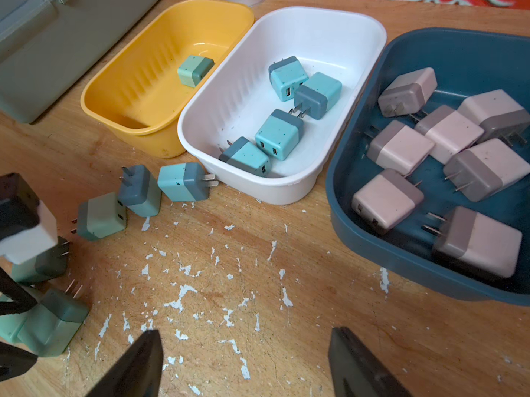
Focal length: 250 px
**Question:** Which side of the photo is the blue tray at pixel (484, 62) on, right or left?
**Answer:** Right

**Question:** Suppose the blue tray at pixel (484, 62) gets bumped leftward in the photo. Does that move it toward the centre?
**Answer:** Yes

